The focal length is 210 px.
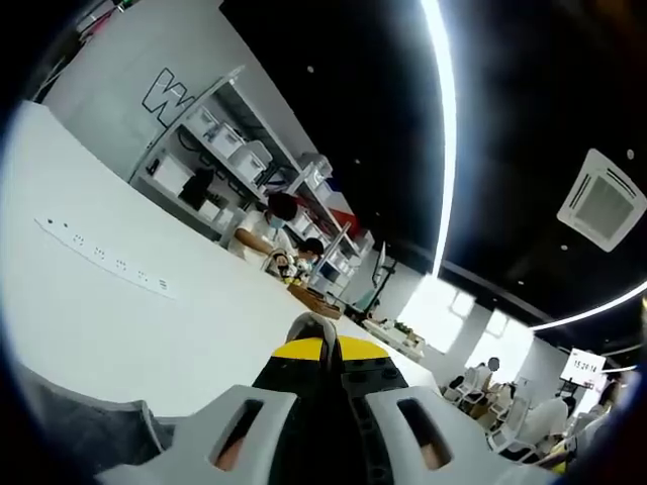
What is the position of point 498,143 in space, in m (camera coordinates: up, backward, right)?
(0.971, -1.441, 1.703)

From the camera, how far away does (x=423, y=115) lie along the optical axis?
178.7 centimetres

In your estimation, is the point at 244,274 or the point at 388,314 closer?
the point at 244,274

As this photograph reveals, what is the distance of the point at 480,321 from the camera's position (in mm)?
4125

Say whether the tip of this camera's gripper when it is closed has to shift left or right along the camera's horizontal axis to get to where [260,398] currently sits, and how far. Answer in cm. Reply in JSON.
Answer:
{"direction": "left", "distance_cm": 2.0}

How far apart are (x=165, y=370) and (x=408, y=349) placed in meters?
3.045

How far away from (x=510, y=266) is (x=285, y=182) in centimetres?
422.9

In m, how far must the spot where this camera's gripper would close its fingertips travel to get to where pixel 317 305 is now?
1.007

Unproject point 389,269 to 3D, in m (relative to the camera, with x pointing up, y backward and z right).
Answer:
(-0.269, -2.023, 0.609)

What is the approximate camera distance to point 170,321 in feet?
0.673

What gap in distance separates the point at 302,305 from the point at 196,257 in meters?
0.604

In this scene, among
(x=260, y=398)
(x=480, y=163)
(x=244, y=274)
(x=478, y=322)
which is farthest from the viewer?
(x=478, y=322)

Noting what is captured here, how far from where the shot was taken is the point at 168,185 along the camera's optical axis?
1583 mm

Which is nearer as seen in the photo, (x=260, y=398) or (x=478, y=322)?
(x=260, y=398)

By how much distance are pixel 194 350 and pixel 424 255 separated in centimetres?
491.1

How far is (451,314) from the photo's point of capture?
444.6cm

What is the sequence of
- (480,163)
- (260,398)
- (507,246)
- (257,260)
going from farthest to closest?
1. (507,246)
2. (480,163)
3. (257,260)
4. (260,398)

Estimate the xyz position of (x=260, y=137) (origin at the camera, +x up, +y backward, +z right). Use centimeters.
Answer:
(119.7, -217.7, -77.4)

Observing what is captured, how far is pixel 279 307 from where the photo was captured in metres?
0.684

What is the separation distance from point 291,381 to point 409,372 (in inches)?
43.04

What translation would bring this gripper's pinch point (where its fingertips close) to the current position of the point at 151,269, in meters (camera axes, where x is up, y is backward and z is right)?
(0.003, -0.146, -0.298)

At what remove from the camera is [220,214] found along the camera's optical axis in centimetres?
222.9

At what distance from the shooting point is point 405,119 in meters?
1.972

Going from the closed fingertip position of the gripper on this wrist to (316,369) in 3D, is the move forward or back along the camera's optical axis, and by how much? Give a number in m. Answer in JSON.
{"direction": "back", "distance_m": 0.048}

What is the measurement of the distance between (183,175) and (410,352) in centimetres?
347.7

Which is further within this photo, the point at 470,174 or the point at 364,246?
the point at 364,246

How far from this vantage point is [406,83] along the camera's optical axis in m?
1.531
